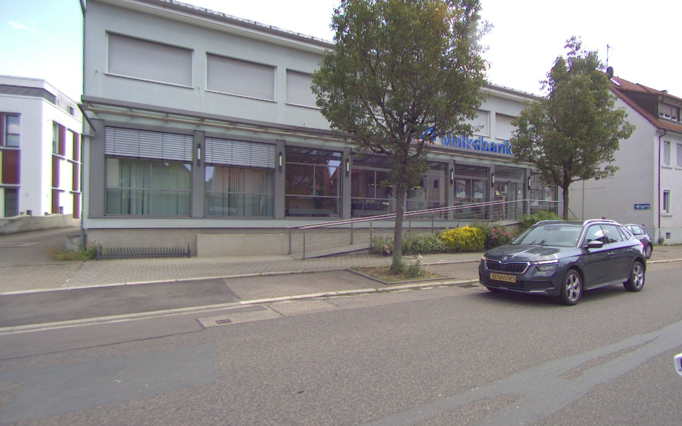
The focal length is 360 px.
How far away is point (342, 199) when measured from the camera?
1512 cm

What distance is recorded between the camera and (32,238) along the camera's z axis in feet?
46.9

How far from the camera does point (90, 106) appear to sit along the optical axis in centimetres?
969

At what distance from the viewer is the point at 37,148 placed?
30254mm

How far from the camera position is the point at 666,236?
22.0 metres

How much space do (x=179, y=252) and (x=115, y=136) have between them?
4.03 meters

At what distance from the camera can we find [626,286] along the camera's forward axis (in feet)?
26.0

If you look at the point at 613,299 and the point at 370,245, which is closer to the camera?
the point at 613,299

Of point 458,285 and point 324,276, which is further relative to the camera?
point 324,276

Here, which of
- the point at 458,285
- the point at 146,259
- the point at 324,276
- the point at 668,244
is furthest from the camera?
the point at 668,244

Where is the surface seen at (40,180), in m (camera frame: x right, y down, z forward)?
(-25.36, -2.63, 30.48)

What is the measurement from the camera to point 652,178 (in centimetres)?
2124

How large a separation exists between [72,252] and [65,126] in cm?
3162

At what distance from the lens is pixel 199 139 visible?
41.3 feet

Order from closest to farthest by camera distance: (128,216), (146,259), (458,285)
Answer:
(458,285), (146,259), (128,216)

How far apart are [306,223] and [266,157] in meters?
2.92

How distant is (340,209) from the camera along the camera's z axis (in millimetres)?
15119

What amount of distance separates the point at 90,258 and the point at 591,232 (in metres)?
12.6

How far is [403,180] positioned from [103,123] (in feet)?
31.0

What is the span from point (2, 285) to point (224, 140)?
742 centimetres

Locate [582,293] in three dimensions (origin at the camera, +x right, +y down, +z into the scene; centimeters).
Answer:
(456, 147, 664)

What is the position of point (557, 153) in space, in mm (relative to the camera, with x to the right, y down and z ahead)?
(7383, -1967, 12056)

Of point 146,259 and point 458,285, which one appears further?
point 146,259
